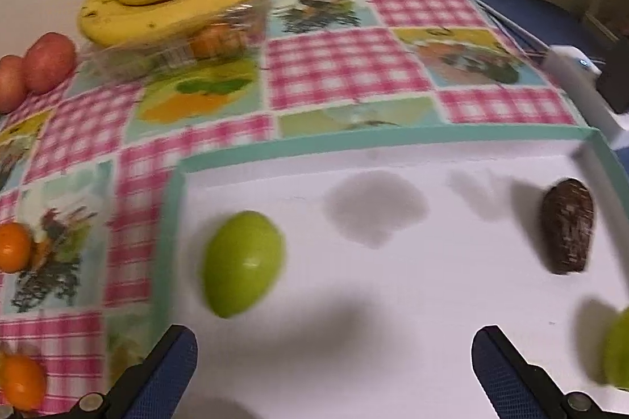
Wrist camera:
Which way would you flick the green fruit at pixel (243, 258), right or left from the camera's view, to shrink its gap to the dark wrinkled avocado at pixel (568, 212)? right
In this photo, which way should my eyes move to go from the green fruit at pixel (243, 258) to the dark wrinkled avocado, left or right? right
